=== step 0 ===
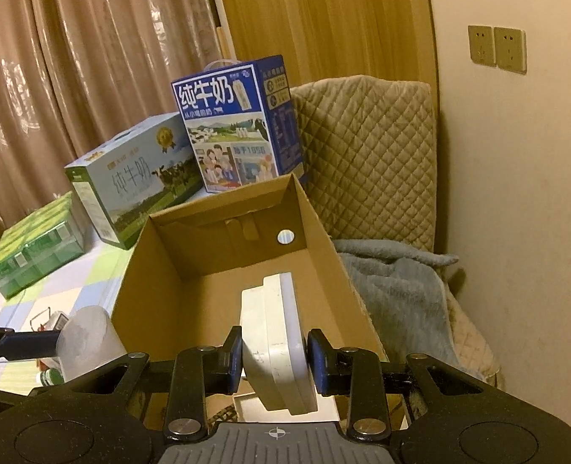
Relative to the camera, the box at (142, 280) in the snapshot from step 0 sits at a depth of 34.3 centimeters.
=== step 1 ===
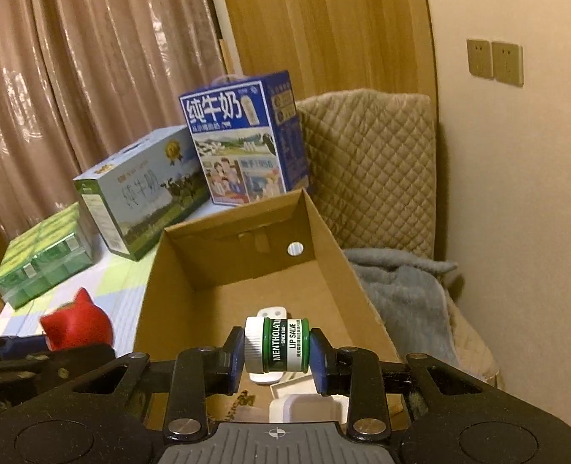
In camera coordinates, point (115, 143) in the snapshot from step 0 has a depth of 57.7 centimeters.
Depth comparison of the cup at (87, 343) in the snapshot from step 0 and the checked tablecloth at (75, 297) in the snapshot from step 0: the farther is the checked tablecloth.
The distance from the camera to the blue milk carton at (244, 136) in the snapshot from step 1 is 60.2 centimeters.
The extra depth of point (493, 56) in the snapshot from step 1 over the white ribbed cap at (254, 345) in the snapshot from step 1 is 35.7 centimeters.
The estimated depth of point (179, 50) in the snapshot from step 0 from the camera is 124.2 centimeters.
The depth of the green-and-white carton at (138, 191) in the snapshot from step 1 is 60.4 centimeters.
